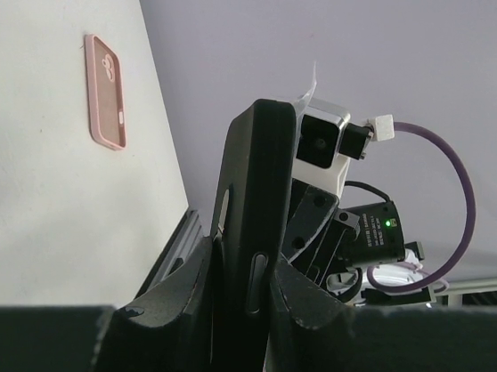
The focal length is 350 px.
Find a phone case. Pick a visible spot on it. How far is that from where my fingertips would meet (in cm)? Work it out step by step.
Where the fingertips would meet: pixel (240, 243), depth ≈ 14.9 cm
Phone case: pixel (103, 68), depth ≈ 48.8 cm
Ahead = object depth - fingertip depth = 48.8 - 14.9 = 33.9 cm
Right of the fingertips ≈ -19.6 cm
Down from the fingertips ≈ -20.7 cm
Straight-line distance = √(ahead² + right² + down²) = √(33.9² + (-19.6)² + (-20.7)²) = 44.3 cm
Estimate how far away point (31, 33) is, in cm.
35.5
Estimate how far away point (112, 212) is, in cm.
47.4
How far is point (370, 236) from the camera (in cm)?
30.9
